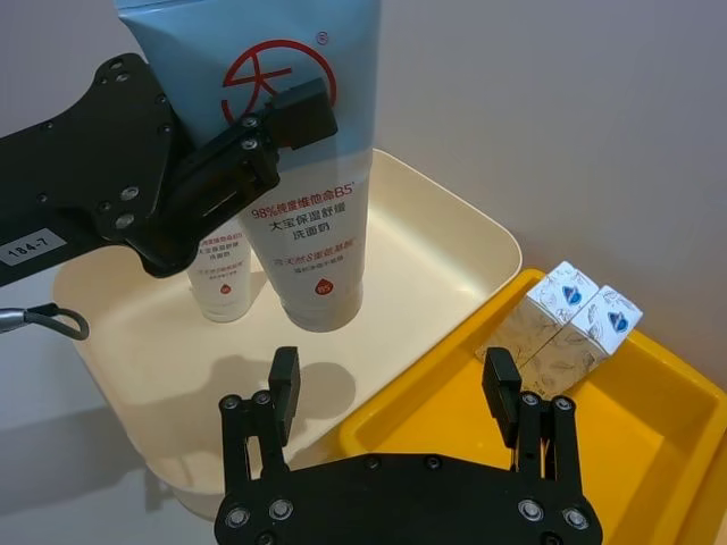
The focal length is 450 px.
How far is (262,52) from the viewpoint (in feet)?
0.433

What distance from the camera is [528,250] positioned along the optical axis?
1.371ft

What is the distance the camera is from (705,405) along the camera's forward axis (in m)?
0.332

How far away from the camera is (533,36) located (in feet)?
1.086

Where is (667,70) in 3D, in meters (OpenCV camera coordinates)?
(0.192, -0.128, 0.280)

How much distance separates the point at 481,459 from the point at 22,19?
0.626 m

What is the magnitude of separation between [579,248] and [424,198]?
0.550 ft

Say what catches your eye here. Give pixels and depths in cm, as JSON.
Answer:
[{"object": "tube", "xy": [290, 170], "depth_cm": 16.3}]

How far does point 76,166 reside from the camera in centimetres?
13.8

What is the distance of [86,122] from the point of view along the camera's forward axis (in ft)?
0.488

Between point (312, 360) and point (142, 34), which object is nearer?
point (142, 34)

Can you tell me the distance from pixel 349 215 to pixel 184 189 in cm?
7.3

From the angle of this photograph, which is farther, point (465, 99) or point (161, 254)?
point (465, 99)

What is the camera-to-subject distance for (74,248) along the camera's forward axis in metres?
0.144

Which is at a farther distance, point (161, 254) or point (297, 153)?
point (297, 153)

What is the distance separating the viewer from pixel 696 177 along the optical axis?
11.54 inches

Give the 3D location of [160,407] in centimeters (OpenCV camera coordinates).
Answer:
(-16.4, 10.8, 35.6)

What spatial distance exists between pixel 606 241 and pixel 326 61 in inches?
12.01
